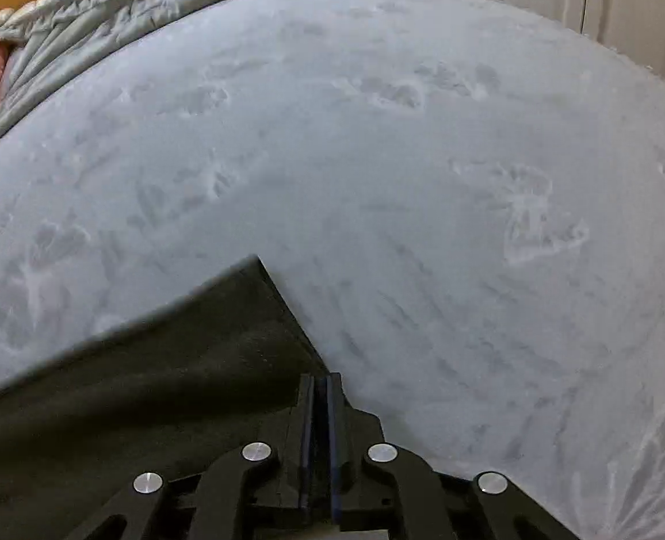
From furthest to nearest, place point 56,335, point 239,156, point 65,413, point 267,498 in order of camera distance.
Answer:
1. point 239,156
2. point 56,335
3. point 65,413
4. point 267,498

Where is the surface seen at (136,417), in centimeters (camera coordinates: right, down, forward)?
(-8.4, 6.2, 12.4)

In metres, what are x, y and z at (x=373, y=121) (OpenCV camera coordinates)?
(0.027, -0.097, 0.216)

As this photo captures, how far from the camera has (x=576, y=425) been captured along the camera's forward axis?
9.8 cm

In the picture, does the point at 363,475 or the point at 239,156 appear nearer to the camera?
the point at 363,475

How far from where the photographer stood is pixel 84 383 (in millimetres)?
133

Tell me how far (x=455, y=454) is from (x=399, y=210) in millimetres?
113

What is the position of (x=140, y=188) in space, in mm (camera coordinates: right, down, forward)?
(-134, -59, 217)

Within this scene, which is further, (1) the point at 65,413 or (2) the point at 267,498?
(1) the point at 65,413

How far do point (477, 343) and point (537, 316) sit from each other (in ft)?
0.100

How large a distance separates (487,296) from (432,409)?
5.3cm

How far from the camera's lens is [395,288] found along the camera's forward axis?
0.144 meters

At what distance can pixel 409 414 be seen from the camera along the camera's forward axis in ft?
0.373

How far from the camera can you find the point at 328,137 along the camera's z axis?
0.695ft

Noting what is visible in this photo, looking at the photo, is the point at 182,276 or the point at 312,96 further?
the point at 312,96

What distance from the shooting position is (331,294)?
147 millimetres

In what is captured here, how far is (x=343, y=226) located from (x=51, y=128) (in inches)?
22.40

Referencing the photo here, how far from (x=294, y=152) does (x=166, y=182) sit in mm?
89

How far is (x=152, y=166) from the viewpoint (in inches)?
9.07

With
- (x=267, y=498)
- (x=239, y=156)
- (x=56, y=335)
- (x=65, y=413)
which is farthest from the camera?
(x=239, y=156)

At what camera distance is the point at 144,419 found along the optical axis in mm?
123

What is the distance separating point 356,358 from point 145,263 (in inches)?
4.96

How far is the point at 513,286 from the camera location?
0.136 m
